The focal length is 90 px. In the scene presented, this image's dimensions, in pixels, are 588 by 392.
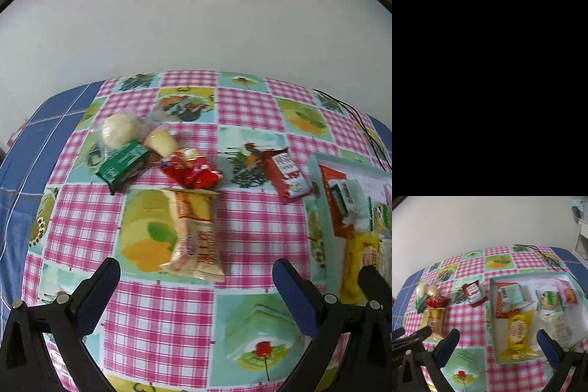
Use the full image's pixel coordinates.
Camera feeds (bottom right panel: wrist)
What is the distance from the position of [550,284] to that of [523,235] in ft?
1.091

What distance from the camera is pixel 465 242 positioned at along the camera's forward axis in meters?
0.445

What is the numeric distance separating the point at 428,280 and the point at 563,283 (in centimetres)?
58.1

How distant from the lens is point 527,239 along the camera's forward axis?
43.2 centimetres

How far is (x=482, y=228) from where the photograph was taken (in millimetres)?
393

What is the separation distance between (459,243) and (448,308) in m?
0.371

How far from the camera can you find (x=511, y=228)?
392 millimetres

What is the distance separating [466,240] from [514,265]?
0.305 metres

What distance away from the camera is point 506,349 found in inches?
6.22

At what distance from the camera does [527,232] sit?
40.0 cm

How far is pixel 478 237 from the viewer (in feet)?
1.404

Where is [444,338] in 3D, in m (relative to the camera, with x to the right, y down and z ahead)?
(-0.128, 0.116, 0.210)

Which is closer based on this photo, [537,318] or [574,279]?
[537,318]

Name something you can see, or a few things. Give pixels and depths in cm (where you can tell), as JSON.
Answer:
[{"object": "black cable", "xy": [547, 258]}, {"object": "yellow packet", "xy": [518, 331], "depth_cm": 15.0}, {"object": "green cookie packet", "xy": [548, 300], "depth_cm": 20.6}, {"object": "mint packet", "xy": [510, 295], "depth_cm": 21.5}, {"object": "pink box", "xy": [568, 294], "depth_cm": 18.7}, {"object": "cream packet", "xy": [559, 325], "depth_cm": 16.3}]

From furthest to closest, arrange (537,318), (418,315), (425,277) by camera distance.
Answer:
(425,277) > (418,315) > (537,318)

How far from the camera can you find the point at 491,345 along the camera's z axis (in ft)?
0.623

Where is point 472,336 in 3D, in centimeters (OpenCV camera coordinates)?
(-4.5, 10.4, 21.0)

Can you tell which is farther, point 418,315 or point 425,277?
point 425,277
